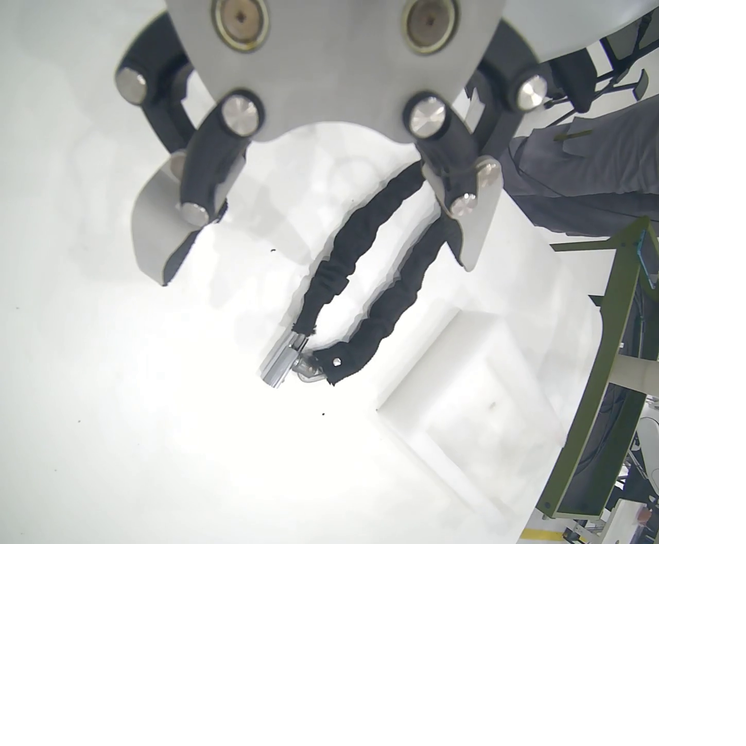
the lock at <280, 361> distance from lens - 8.1 in.
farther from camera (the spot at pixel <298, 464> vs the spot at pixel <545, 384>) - The spot at pixel <545, 384>.
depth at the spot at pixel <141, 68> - 2.3 in.
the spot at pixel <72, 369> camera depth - 6.5 in.
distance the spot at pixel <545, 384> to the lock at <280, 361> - 16.7 in.
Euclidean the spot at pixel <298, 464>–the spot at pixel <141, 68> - 11.3 in.
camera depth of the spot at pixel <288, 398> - 8.8 in.
